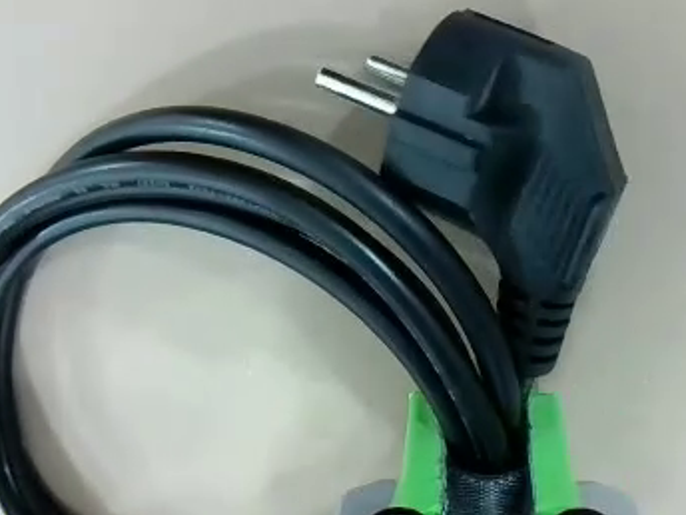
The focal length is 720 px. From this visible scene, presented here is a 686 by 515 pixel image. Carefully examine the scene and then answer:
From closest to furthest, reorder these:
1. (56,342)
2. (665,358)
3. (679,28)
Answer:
(679,28) < (665,358) < (56,342)

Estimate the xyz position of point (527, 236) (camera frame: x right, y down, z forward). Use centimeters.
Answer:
(3.3, -0.4, 12.5)

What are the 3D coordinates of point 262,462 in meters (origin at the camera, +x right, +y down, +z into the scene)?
(-0.021, 0.050, 0.173)

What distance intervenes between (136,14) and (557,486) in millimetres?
125

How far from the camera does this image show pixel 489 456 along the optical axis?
0.437ft

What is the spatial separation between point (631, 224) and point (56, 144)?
0.129m

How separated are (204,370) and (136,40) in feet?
0.250

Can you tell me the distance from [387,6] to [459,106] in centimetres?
2.9

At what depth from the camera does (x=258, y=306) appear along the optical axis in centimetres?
16.0

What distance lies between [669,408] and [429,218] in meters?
0.070

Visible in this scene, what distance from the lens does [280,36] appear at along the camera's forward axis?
0.141m

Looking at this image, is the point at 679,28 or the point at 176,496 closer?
the point at 679,28

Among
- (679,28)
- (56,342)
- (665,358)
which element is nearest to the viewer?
(679,28)

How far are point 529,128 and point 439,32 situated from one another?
24mm

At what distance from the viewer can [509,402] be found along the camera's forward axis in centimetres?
13.3

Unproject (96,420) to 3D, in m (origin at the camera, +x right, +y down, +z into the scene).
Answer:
(-0.065, 0.042, 0.179)

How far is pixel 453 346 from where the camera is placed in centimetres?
13.1

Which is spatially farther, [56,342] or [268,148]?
[56,342]

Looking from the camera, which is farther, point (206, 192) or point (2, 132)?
point (2, 132)

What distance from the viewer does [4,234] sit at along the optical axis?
0.508 ft

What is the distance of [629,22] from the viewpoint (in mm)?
127

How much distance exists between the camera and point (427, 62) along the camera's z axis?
4.90 inches

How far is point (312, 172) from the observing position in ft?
0.436
